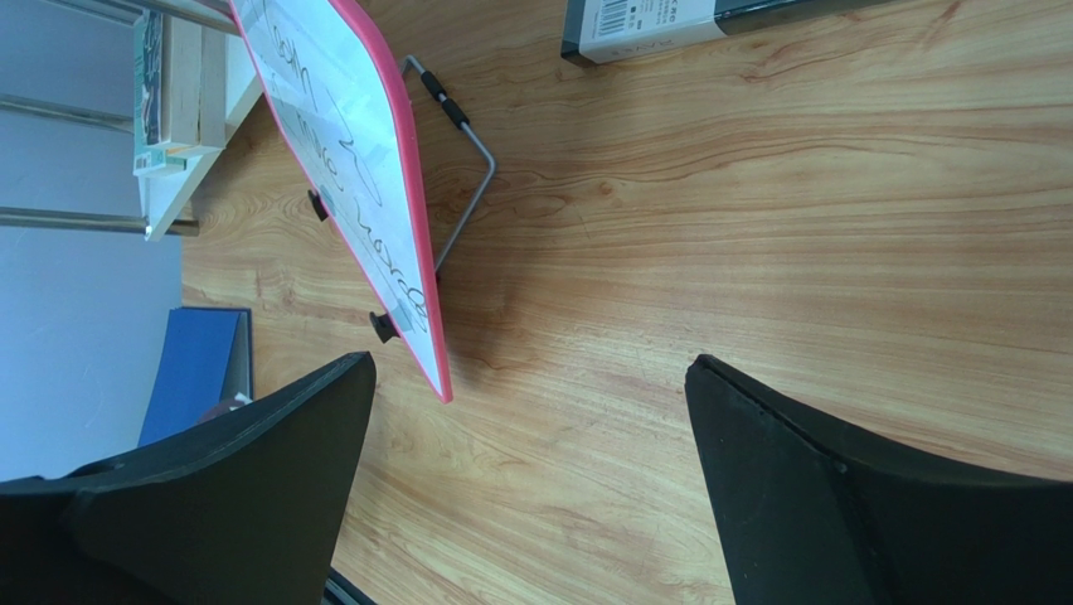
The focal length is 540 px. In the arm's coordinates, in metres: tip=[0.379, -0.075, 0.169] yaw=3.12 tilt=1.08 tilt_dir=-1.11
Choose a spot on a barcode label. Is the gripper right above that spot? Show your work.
Barcode label: at (605, 28)
Spot straight below the gripper: (742, 336)
Offset right in the image ≈ -0.064 m
Offset up in the image ≈ 0.169 m
Image right, in the arm's axes = (cos(yaw), sin(yaw)) = (cos(3.12), sin(3.12)) = (-1.000, 0.022)
Image up, in the arm's axes = (-sin(yaw), cos(yaw)) = (-0.022, -1.000)
Move = offset right × image right + offset up × image up = -0.064 × (-1.000, 0.022) + 0.169 × (-0.022, -1.000) = (0.060, -0.170) m
New position = tip + move = (0.379, -0.075) + (0.060, -0.170) = (0.439, -0.245) m
Distance to move = √(0.060² + (-0.170)²) = 0.180 m
Lined up (within 0.02 m)? 0.180 ≥ 0.02, so no
